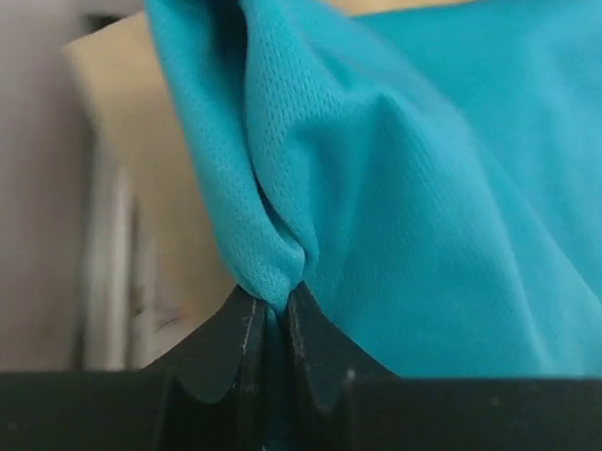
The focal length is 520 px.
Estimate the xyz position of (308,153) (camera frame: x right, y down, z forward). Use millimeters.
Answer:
(2, -17, 125)

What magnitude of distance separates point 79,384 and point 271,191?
3.32 inches

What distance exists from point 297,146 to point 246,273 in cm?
3.2

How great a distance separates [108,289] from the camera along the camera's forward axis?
280mm

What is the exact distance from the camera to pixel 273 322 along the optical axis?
110mm

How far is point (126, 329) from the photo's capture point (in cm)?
27.2

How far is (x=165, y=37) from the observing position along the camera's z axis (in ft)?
0.383

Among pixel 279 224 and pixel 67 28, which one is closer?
pixel 279 224

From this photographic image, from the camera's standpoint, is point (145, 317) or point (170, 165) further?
point (145, 317)

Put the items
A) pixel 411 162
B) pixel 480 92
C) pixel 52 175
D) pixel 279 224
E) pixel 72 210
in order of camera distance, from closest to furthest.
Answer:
pixel 279 224 < pixel 411 162 < pixel 480 92 < pixel 52 175 < pixel 72 210

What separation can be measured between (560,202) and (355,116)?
0.114 m

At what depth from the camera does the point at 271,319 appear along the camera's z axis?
0.111m

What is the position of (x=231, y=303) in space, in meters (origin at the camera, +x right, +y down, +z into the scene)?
(-0.015, 0.017, 0.115)

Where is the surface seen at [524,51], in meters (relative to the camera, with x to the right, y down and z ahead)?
(0.085, -0.067, 0.201)

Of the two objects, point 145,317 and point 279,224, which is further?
point 145,317

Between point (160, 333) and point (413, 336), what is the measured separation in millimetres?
156

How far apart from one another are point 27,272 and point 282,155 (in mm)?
162

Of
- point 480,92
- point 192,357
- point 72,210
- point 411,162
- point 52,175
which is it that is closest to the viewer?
point 192,357

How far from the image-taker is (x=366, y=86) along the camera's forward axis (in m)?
0.135

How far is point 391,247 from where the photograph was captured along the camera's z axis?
0.484ft

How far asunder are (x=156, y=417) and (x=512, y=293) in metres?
0.152

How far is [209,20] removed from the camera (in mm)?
124

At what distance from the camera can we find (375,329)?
0.512 feet
